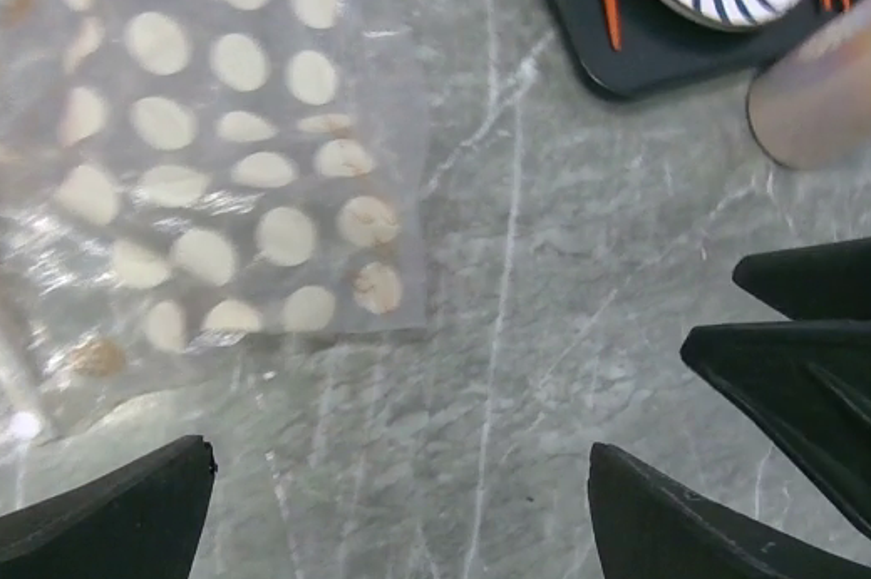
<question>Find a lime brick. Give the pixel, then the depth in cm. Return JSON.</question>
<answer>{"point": null, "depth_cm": null}</answer>
